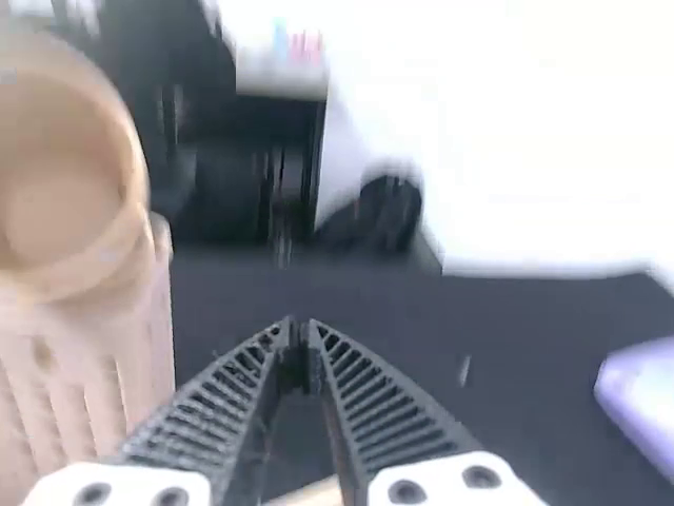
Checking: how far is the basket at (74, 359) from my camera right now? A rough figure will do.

21 centimetres

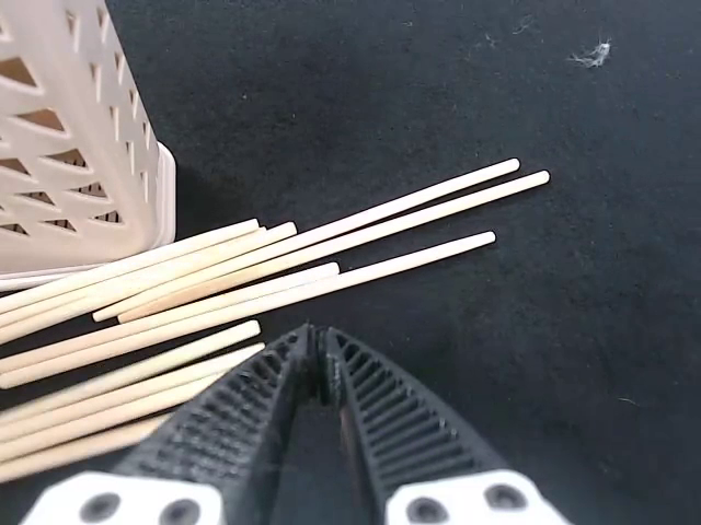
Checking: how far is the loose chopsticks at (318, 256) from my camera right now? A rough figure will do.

20 centimetres

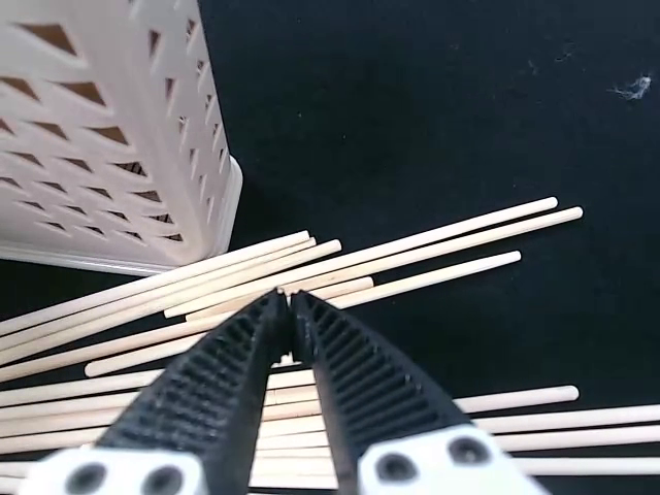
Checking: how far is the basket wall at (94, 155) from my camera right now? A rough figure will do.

14 centimetres

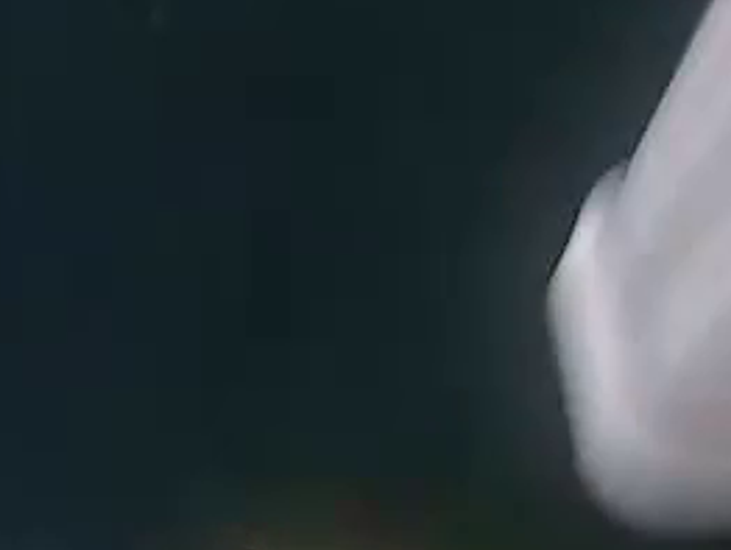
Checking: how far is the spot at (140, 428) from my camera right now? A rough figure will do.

26 centimetres

